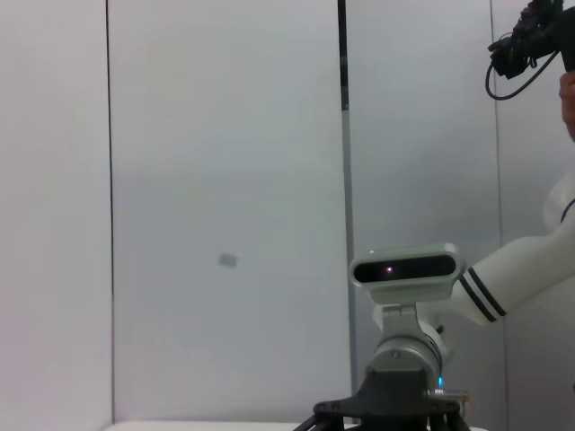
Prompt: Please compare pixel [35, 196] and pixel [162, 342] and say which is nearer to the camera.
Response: pixel [35, 196]

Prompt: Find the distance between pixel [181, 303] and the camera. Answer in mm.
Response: 861 mm

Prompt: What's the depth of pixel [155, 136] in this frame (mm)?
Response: 864 mm

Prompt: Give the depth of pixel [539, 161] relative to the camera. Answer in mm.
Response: 894 mm

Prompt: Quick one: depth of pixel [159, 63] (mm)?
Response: 866 mm

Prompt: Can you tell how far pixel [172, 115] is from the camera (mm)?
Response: 865 mm

